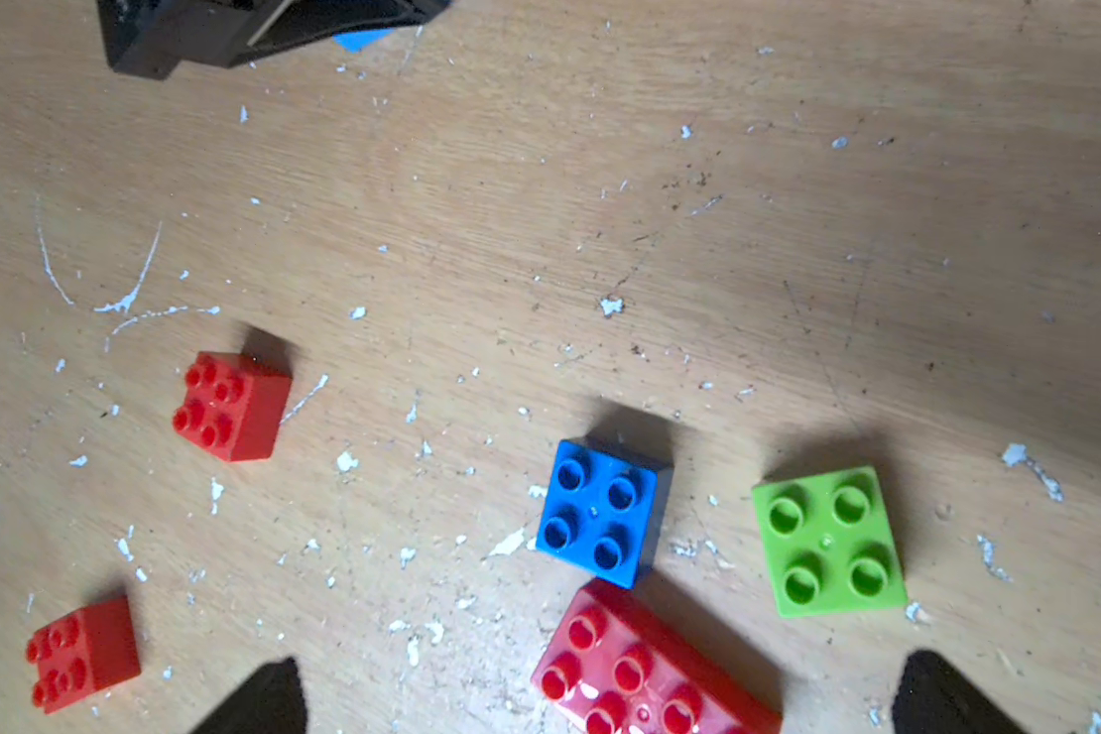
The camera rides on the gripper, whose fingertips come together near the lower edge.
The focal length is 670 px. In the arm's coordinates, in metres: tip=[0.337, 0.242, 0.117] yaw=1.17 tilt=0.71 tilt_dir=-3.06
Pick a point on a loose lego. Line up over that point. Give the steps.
Loose lego: pixel (603, 512)
Spot straight below the gripper: (720, 556)
Offset right in the picture ≈ -0.029 m
Offset up in the picture ≈ 0.012 m
Picture right, in the arm's axes = (cos(yaw), sin(yaw)) = (cos(1.17), sin(1.17)) = (0.390, 0.921)
Picture up, in the arm's axes = (-sin(yaw), cos(yaw)) = (-0.921, 0.390)
Move = offset right × picture right + offset up × picture up = -0.029 × (0.390, 0.921) + 0.012 × (-0.921, 0.390) = (-0.022, -0.022) m
New position = tip + move = (0.337, 0.242) + (-0.022, -0.022) = (0.315, 0.220) m
Distance to move = √((-0.022)² + (-0.022)²) = 0.031 m
Lined up before the move (within 0.02 m)? 0.031 ≥ 0.02, so no
